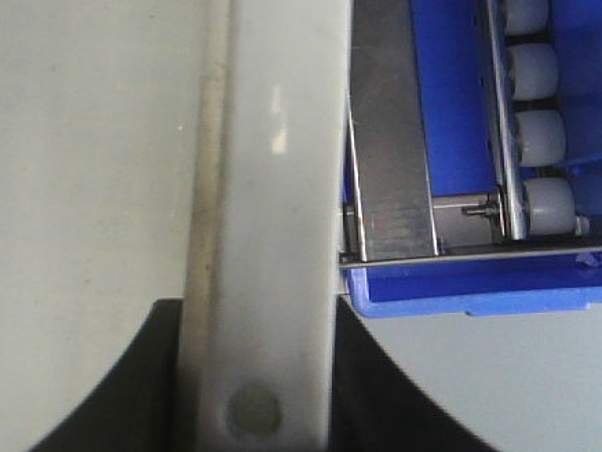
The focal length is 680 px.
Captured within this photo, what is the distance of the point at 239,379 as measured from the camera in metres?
0.08

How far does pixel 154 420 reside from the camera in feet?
0.27

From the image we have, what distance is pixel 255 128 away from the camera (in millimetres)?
75

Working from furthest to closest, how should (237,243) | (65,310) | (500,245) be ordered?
1. (500,245)
2. (65,310)
3. (237,243)

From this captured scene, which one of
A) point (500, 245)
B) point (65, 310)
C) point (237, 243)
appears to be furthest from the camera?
point (500, 245)

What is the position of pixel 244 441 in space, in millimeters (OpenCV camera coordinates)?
(-6, 24, 79)

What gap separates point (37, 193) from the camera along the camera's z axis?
0.29 m

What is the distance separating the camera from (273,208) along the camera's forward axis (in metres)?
0.08

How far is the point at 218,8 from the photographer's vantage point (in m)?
0.07

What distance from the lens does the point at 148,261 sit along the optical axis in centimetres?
29.1

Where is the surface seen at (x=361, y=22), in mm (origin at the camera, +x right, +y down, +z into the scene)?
(28, -92, 306)

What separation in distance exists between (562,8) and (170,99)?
7.85 inches

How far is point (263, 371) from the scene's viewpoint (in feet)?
0.26

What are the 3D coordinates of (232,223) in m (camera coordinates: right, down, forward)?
(-0.008, 0.000, 0.076)

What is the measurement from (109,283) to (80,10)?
0.392 ft

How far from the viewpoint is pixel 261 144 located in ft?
0.25

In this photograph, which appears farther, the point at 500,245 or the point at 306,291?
the point at 500,245

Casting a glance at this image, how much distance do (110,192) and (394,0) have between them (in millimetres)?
159

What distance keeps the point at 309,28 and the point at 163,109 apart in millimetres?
226

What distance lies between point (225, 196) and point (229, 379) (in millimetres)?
21

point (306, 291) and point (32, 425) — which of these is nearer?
point (306, 291)
